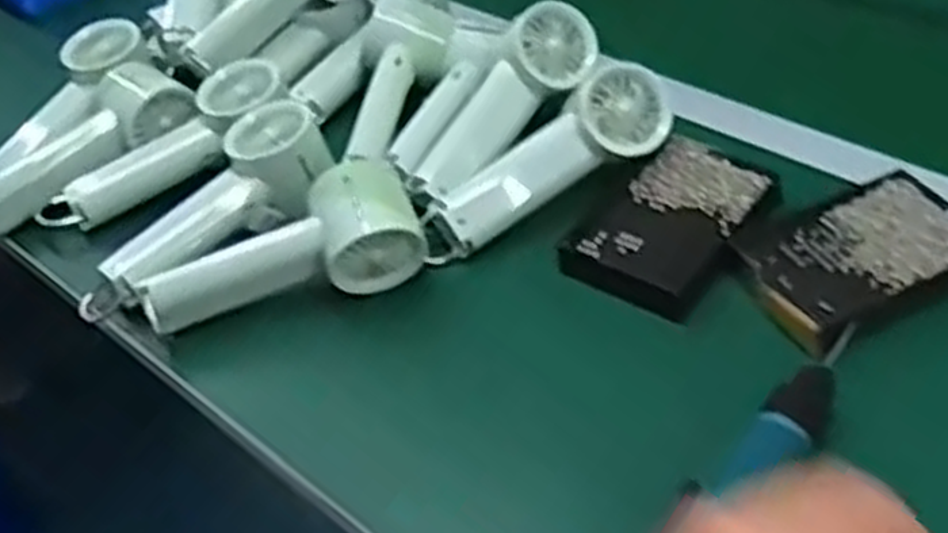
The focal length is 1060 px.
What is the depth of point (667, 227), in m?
0.68
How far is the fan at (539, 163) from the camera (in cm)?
71.6
